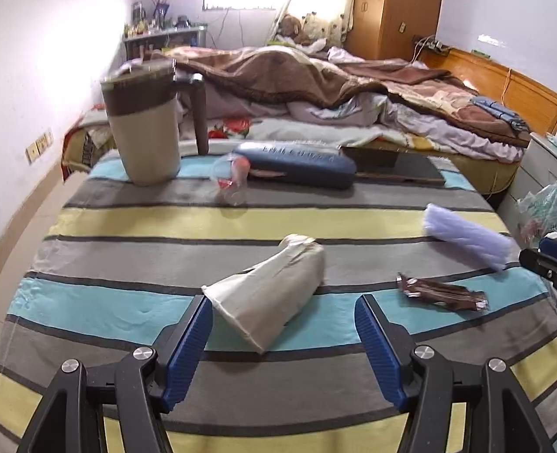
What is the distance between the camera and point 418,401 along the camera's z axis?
0.05 meters

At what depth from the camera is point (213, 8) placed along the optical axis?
6.274 feet

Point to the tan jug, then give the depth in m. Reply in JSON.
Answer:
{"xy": [147, 123], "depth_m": 0.238}

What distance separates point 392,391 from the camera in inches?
2.61

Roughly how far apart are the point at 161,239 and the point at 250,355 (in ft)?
0.43

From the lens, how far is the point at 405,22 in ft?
4.98

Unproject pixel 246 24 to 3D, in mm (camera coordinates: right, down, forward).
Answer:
(-327, -1980, 2077)

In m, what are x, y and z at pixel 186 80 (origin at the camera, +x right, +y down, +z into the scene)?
(-0.094, -0.148, 0.233)

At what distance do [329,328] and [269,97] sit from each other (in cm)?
71.5

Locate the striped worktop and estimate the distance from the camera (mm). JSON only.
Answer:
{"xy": [245, 438], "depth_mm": 117}

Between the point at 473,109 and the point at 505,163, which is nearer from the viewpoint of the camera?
the point at 505,163

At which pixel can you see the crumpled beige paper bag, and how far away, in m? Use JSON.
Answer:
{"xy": [271, 298], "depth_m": 0.159}

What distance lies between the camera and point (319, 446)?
4.52 inches

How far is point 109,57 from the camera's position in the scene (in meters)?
1.50

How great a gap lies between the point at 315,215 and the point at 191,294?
0.14 meters

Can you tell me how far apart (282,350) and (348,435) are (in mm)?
71

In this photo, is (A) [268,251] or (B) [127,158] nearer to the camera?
(A) [268,251]

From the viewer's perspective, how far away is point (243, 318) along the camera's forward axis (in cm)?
14.9

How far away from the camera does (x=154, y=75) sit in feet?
0.70

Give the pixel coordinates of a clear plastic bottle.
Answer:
(232, 180)

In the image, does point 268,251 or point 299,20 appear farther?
point 299,20
